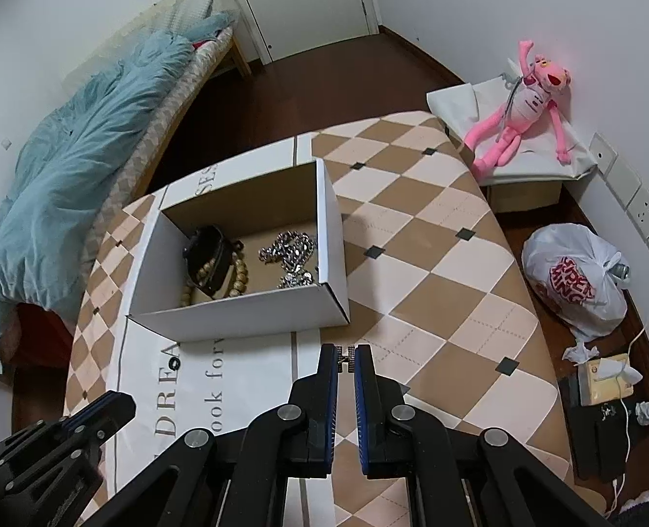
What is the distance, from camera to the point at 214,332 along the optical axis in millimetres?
239

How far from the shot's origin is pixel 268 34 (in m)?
1.73

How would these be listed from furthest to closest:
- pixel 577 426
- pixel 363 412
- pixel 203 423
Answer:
1. pixel 577 426
2. pixel 203 423
3. pixel 363 412

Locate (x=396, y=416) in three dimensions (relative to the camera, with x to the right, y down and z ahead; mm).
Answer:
(18, 39, 68)

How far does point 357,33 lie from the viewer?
1.80 meters

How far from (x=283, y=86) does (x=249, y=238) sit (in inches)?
64.41

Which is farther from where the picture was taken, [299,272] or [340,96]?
[340,96]

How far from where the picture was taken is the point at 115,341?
0.972ft

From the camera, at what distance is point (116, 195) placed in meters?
0.55

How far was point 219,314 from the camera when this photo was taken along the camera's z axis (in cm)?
20.8

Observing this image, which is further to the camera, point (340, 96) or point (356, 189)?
point (340, 96)

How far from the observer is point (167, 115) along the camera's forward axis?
0.77 metres

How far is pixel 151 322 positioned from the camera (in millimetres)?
218

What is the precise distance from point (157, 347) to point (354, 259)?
0.22 meters

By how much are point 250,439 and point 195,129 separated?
190.8cm

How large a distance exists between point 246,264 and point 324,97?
4.384ft

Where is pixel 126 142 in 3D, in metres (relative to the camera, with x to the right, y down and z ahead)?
(-0.487, -0.297, 0.573)

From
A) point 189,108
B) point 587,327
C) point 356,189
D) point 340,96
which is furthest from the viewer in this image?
point 189,108

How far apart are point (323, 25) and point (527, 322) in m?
2.38

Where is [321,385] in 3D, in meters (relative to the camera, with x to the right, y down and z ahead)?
(-0.001, 0.036, 0.085)

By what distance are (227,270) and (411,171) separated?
0.700 ft

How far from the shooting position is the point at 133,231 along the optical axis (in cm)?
40.3

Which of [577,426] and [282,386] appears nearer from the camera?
[282,386]
